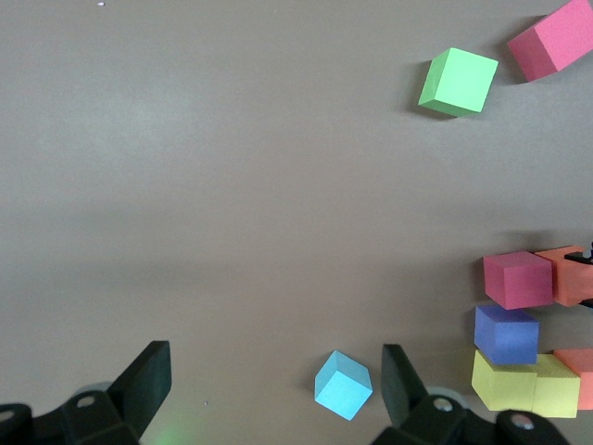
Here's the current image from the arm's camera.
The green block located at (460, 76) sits 424 millimetres from the camera.
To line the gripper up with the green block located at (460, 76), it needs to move 201 millimetres right.
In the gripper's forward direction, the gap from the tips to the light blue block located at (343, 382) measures 327 millimetres.
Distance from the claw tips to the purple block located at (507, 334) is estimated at 437 millimetres.
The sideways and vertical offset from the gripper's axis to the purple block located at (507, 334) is 290 millimetres right and 110 millimetres down.
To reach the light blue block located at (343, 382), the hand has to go right.
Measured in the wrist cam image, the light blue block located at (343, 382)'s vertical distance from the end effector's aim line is 188 millimetres down.
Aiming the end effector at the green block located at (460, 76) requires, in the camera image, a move up.
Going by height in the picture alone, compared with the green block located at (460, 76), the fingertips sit lower.
